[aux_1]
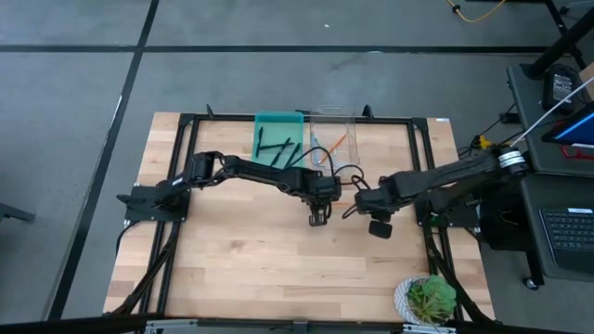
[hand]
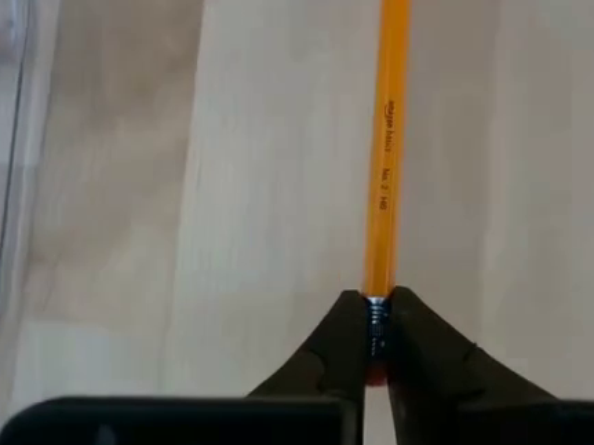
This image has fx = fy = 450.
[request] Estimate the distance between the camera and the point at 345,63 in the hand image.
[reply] 139 millimetres
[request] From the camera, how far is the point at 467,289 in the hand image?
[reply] 127 millimetres
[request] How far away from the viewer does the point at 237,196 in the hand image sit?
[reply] 139 millimetres
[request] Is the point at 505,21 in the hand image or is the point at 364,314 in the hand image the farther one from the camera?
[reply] The point at 505,21 in the hand image
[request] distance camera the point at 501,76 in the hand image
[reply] 132 millimetres
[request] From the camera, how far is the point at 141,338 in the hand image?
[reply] 138 millimetres
